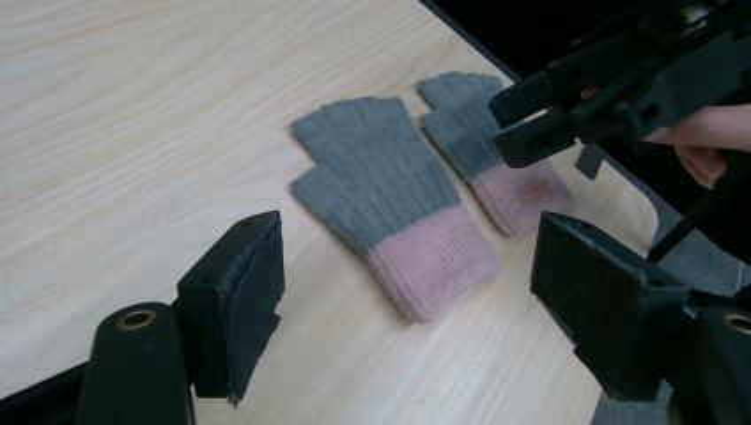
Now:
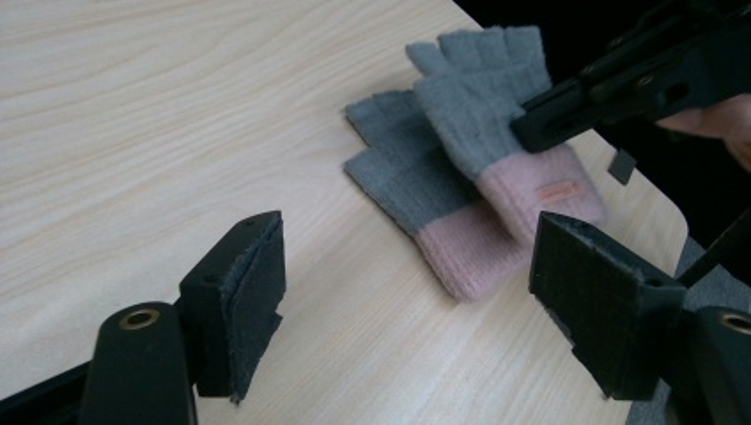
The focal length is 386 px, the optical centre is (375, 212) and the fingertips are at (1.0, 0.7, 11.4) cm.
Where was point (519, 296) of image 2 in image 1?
[477, 312]
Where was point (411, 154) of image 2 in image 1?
[362, 169]
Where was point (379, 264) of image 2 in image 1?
[329, 288]
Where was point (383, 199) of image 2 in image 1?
[331, 219]
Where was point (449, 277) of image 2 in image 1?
[400, 298]
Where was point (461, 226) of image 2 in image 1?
[413, 243]
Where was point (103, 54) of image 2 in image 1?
[26, 84]
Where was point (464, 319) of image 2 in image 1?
[418, 340]
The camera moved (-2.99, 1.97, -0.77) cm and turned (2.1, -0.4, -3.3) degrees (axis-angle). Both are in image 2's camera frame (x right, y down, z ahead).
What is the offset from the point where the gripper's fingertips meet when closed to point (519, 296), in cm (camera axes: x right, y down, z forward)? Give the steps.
Same point in image 1: (477, 312)
Lens distortion: small
Corrected for the turn = (477, 312) rotated by (-2.1, 0.4, 3.3) degrees = (475, 333)
Parallax in x = 475 - 519 = -44 px
Pixels from centre = 475 - 375 = 100 px
Depth = (focal length * move right - pixels from centre * move ahead) / parallax = (386 * (-2.99) - 100 * (-0.77)) / (-44) = (-1154.14 - (-77)) / (-44) = -1077.14 / (-44) = 24.5 cm
Right of the camera = (x - centre x) * depth / focal length = (519 - 375) * 24.5 / 386 = 9.1 cm
Down from the camera = (y - centre y) * depth / focal length = (296 - 212) * 24.5 / 386 = 5.3 cm
Offset = (right, down, depth) - fingertips = (9.1, 5.3, 24.5) - (1.0, 0.7, 11.4) = (8.1, 4.6, 13.1) cm
Between the fingers? no
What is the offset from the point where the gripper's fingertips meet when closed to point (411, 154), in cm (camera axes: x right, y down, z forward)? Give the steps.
Same point in image 1: (362, 169)
Lens distortion: small
Corrected for the turn = (362, 169) rotated by (-2.1, 0.4, 3.3) degrees = (367, 183)
Parallax in x = 367 - 411 = -44 px
Pixels from centre = 367 - 375 = -8 px
Depth = (focal length * move right - pixels from centre * move ahead) / parallax = (386 * (-2.99) - (-8) * (-0.77)) / (-44) = (-1154.14 - 6.16) / (-44) = -1160.3 / (-44) = 26.4 cm
Right of the camera = (x - centre x) * depth / focal length = (411 - 375) * 26.4 / 386 = 2.5 cm
Down from the camera = (y - centre y) * depth / focal length = (154 - 212) * 26.4 / 386 = -4.0 cm
Offset = (right, down, depth) - fingertips = (2.5, -4.0, 26.4) - (1.0, 0.7, 11.4) = (1.5, -4.7, 15.0) cm
Between the fingers? no
